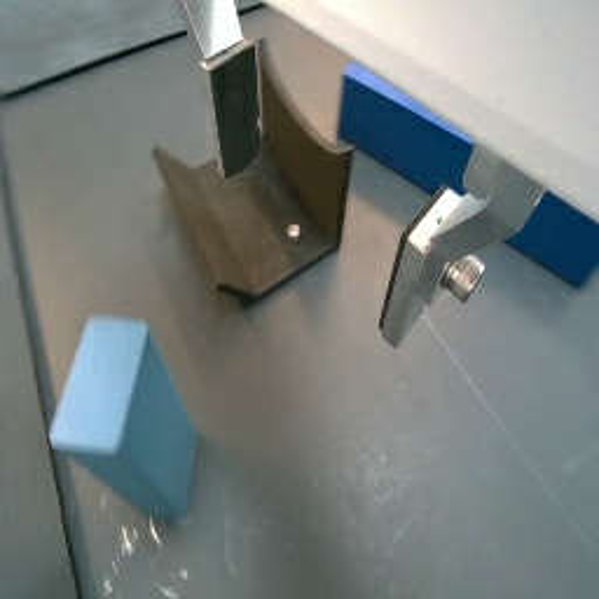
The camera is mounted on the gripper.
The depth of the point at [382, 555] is 8.0 inches.
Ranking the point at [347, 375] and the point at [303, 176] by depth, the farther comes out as the point at [303, 176].
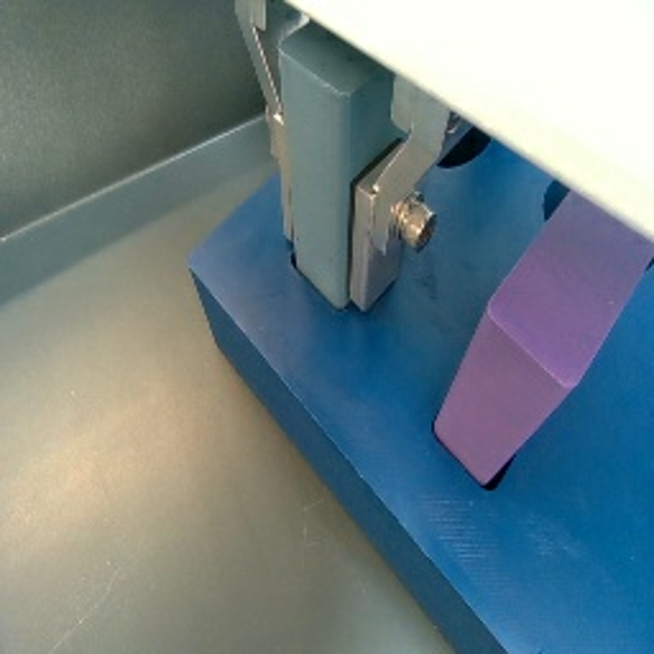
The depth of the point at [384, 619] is 5.8 inches.
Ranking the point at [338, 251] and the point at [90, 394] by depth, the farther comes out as the point at [90, 394].
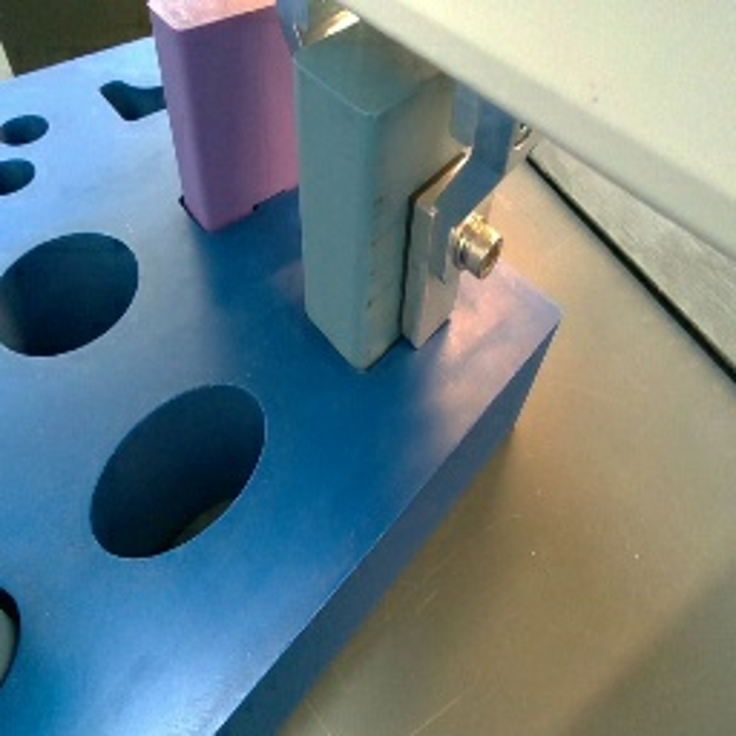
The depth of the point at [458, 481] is 6.3 inches.
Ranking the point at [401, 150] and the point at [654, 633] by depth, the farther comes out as the point at [654, 633].
